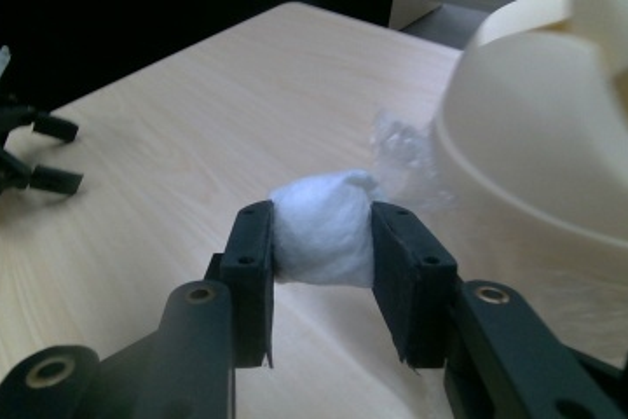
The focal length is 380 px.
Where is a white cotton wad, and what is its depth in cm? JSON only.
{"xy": [323, 252], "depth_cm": 9.6}
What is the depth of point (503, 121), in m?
0.123
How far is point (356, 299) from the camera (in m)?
0.257
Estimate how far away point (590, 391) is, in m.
0.048
